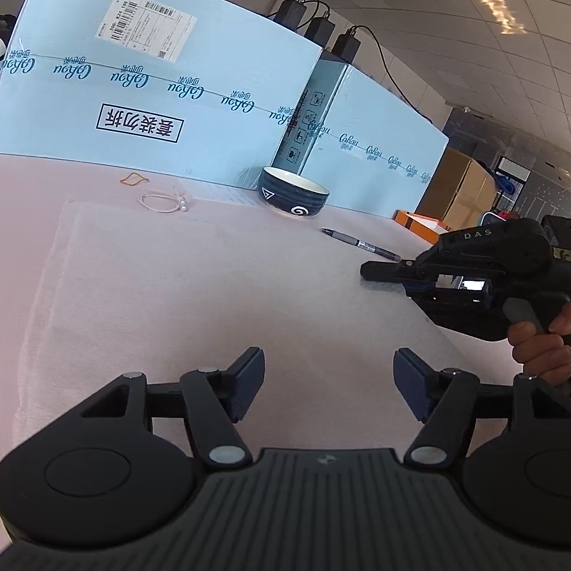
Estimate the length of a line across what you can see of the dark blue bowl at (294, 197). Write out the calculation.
Physical size: about 10.8 cm
Opposite edges: (258, 180), (323, 206)
Size in the image = sqrt((323 - 258)^2 + (206 - 180)^2) = 70 px
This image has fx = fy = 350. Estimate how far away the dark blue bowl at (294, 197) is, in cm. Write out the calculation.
Distance from the camera = focal length * physical size / size in the image = 350 * 10.8 / 70 = 54.0 cm
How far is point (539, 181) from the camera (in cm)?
547.2
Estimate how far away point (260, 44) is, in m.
0.433
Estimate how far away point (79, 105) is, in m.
0.333
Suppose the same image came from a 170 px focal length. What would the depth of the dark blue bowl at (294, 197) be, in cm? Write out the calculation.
Distance from the camera = focal length * physical size / size in the image = 170 * 10.8 / 70 = 26.2 cm
